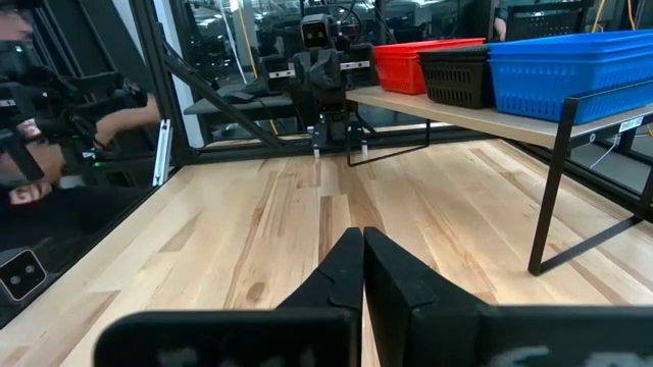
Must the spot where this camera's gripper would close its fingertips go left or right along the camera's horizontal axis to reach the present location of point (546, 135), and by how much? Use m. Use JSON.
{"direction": "right", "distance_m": 0.176}

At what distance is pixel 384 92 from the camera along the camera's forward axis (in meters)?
0.56

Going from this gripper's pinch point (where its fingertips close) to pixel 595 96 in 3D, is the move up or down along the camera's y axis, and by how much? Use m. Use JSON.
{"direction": "up", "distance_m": 0.091}

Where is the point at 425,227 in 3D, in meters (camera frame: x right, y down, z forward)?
(0.122, 0.056, 0.436)

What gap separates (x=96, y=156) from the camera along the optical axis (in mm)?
789

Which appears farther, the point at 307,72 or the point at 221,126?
the point at 221,126

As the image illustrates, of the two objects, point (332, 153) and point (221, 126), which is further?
point (221, 126)

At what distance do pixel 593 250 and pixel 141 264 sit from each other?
531mm

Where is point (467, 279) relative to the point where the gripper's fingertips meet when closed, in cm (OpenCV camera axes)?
(12.8, 7.9, 23.1)

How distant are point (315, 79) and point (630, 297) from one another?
467mm

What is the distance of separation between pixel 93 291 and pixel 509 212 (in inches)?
20.69

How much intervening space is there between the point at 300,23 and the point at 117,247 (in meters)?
0.43

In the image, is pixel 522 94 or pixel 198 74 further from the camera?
pixel 198 74

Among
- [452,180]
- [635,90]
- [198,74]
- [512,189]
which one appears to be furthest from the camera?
[198,74]

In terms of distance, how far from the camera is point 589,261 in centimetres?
34.9

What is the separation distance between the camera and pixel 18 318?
0.34 m

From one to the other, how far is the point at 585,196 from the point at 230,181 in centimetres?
58.9

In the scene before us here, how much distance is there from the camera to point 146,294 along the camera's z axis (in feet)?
1.18

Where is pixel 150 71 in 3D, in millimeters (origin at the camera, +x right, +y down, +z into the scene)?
(-371, -230, 669)

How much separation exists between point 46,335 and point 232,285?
174 mm

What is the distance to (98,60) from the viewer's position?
8.030 feet

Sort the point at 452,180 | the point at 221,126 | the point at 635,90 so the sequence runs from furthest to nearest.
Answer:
the point at 221,126
the point at 452,180
the point at 635,90

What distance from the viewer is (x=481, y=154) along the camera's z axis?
0.67 metres

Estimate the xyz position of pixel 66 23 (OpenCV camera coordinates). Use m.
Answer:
(-1.812, -1.097, 2.235)

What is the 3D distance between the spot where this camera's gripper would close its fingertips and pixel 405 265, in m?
0.03

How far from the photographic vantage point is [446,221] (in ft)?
1.47

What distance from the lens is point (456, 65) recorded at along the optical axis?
0.39 metres
